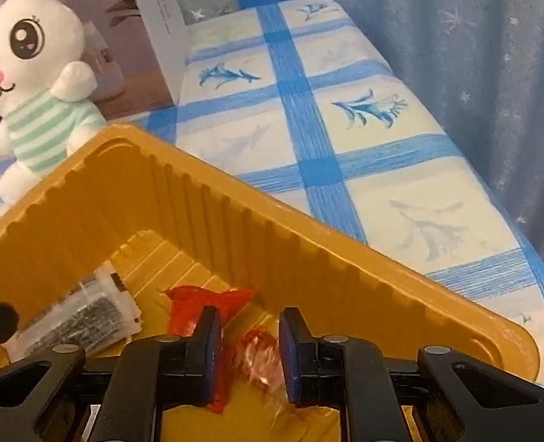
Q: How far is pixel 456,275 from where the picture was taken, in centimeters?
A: 24.6 centimeters
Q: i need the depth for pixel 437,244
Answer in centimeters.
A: 26.1 centimeters
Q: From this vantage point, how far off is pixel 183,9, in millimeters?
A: 530 millimeters
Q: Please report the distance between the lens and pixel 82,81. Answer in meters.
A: 0.305 meters
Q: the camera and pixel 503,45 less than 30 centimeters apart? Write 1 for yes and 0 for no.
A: 0
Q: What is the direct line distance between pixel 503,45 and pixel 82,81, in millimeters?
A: 498 millimeters
